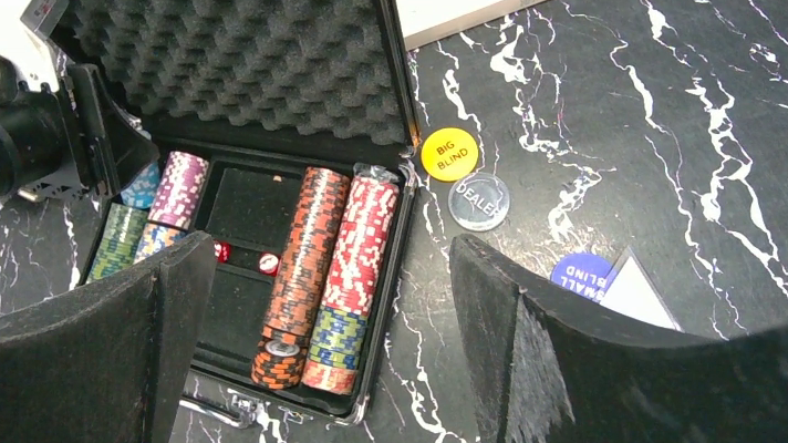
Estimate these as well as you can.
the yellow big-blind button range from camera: 42.1 centimetres
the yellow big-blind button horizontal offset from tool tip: 9.4 centimetres to the right
